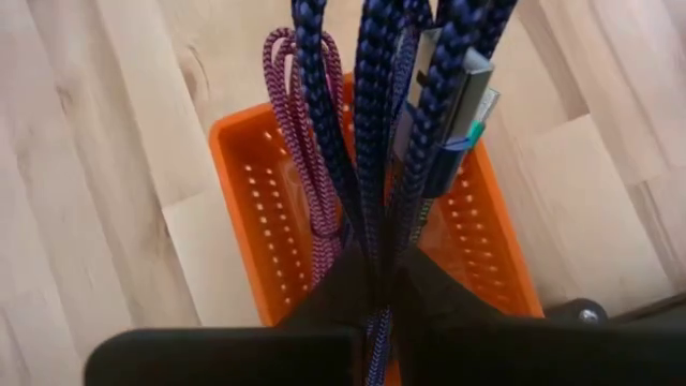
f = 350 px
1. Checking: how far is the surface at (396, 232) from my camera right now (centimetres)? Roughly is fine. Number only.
8
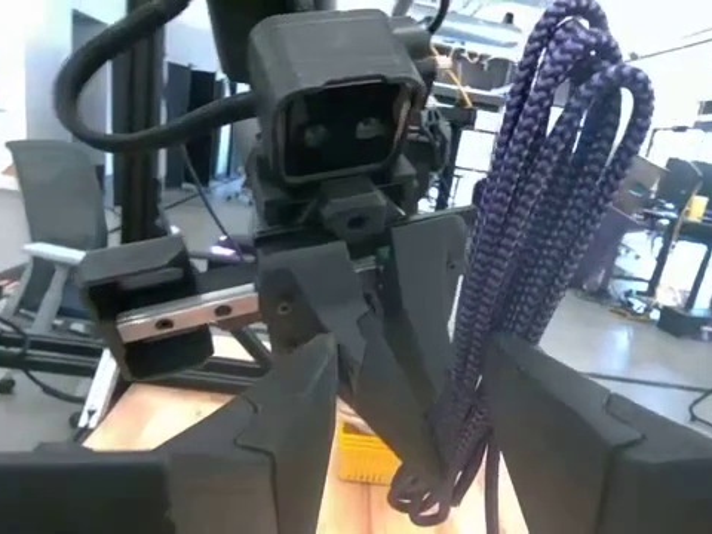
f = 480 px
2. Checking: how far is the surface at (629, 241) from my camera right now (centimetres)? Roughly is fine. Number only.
473
